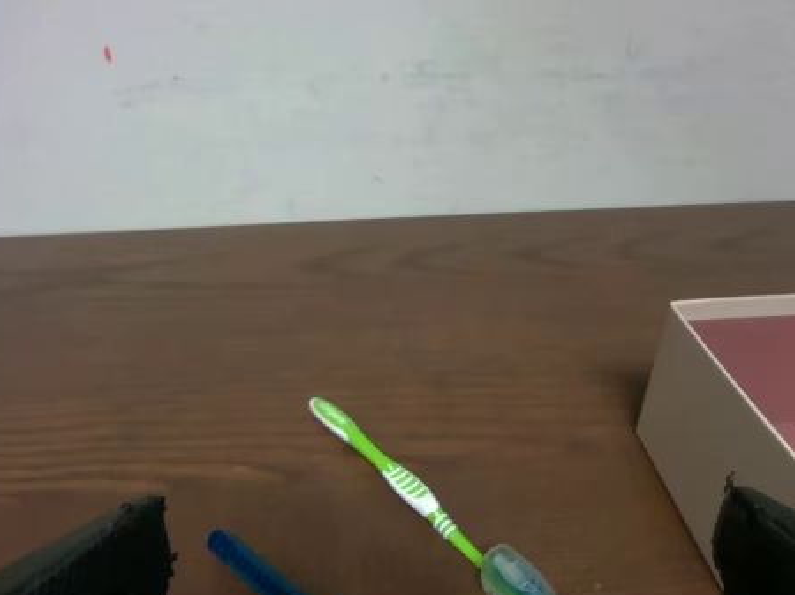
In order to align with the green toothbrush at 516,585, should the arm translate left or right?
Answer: Right
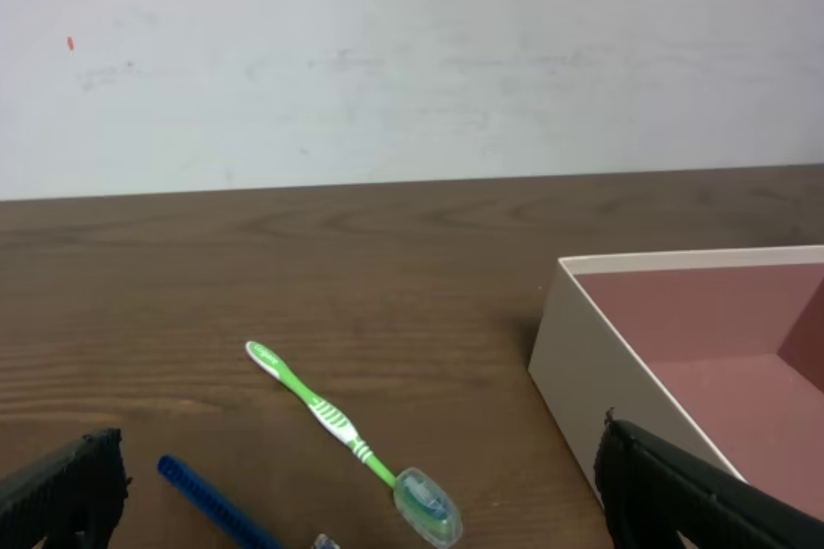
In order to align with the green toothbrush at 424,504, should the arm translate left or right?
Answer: Right
